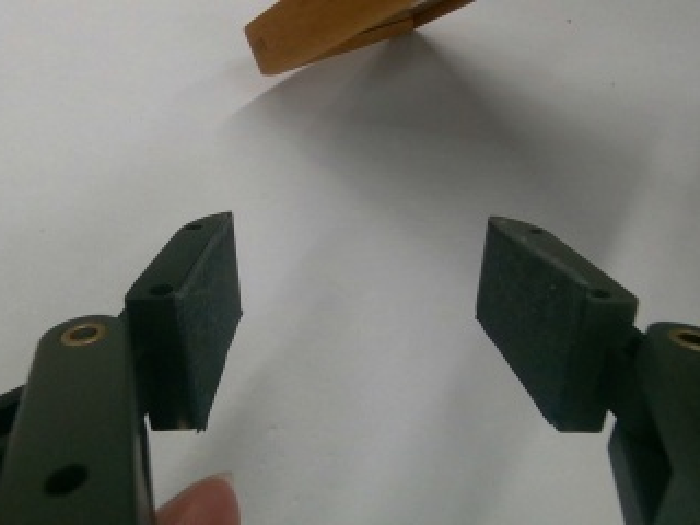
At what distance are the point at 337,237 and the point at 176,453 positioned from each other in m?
0.09

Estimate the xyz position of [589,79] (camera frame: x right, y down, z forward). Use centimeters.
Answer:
(13.2, -10.1, 26.8)

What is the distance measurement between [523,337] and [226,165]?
13.8cm

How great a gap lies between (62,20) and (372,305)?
0.20 meters

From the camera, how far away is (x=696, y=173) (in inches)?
9.47

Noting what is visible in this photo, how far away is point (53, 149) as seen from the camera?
177 millimetres

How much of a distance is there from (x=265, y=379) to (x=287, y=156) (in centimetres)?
9.6

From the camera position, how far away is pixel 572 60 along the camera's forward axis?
27.5 centimetres

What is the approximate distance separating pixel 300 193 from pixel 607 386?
0.439 ft

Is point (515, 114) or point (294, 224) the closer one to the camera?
point (294, 224)

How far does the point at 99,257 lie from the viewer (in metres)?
0.16

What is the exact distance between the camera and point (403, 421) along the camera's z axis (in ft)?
0.48

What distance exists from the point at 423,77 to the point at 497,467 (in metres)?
0.18

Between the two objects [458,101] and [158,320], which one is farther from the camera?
[458,101]

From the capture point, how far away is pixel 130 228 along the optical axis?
6.51 inches

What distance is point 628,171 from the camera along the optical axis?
0.23 meters

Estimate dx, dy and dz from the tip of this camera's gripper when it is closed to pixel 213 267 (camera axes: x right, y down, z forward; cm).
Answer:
(-2.6, 0.6, -1.7)

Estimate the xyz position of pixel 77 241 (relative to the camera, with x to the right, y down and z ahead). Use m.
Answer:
(-0.094, -0.007, 0.159)

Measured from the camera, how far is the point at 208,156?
0.623 feet

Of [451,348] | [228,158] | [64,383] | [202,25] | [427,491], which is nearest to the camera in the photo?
[64,383]

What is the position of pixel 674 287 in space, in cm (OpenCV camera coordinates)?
(13.2, 1.0, 19.8)

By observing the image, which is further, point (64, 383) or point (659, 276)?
point (659, 276)

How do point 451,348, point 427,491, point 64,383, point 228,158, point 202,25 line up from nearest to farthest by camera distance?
point 64,383 < point 427,491 < point 451,348 < point 228,158 < point 202,25

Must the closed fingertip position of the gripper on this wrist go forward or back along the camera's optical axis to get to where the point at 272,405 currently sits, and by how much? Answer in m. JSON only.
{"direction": "forward", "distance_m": 0.034}

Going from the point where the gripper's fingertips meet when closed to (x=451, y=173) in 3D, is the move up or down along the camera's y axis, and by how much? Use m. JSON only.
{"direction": "up", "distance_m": 0.034}

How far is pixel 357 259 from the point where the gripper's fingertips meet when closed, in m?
0.07

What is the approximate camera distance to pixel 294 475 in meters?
0.13
